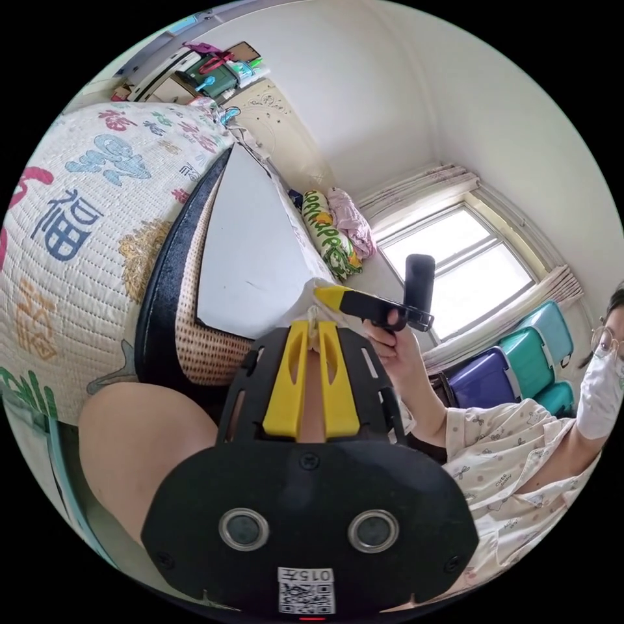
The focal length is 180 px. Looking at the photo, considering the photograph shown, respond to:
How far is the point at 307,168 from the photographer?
105.92 inches

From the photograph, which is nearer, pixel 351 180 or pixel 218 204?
pixel 218 204

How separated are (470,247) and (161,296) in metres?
3.925

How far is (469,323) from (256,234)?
2985 mm

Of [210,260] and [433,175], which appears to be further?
[433,175]

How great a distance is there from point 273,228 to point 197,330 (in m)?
0.788

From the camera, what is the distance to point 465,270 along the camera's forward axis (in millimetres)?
2368

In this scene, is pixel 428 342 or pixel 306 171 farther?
pixel 306 171

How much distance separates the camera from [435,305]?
96.83 inches

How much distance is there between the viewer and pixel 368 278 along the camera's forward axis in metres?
2.820

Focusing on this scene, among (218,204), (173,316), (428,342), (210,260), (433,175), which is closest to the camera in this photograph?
(173,316)

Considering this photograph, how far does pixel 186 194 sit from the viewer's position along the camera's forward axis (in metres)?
0.378

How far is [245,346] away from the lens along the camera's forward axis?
0.360 m

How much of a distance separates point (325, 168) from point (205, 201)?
3.443 meters

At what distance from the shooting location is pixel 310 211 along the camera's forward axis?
2.553 metres

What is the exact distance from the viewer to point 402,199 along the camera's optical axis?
2.752 m

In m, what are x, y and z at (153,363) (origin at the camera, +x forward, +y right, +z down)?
(0.201, -0.236, 0.066)

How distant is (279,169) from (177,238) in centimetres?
337.2

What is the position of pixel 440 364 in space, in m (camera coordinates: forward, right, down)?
(1.661, 1.373, 0.503)

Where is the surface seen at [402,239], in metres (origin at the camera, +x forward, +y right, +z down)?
(3.138, 1.731, -1.541)

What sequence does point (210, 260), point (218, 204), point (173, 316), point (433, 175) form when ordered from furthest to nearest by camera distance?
point (433, 175) > point (218, 204) > point (210, 260) > point (173, 316)

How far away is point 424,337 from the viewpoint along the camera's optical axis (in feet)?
6.982

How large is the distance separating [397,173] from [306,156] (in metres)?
2.045
